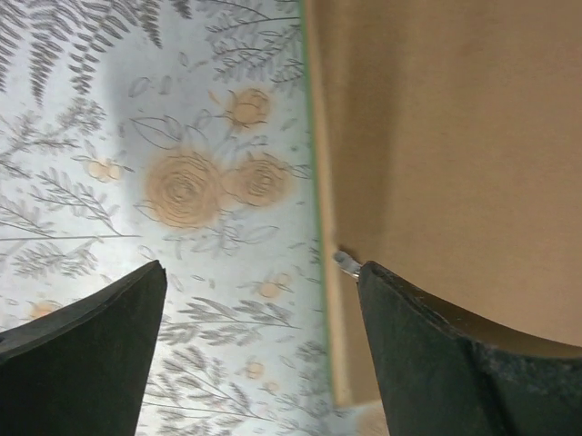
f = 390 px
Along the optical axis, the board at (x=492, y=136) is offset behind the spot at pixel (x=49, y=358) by 15.3 cm.
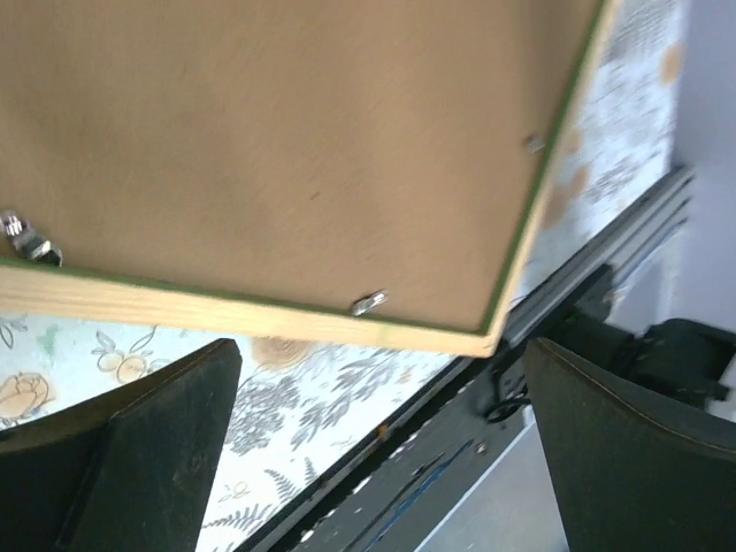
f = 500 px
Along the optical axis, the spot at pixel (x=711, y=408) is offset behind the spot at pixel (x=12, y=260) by 17.2 cm.
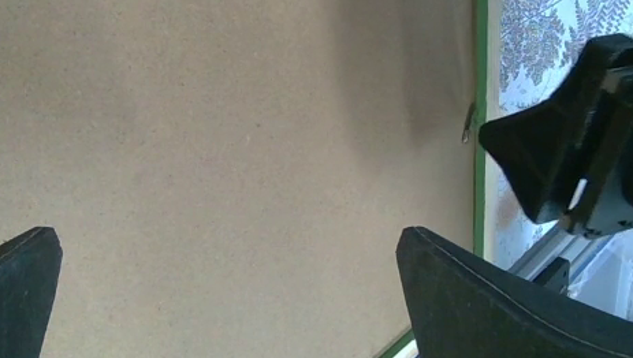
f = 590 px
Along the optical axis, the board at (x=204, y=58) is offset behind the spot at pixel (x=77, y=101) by 3.5 cm.
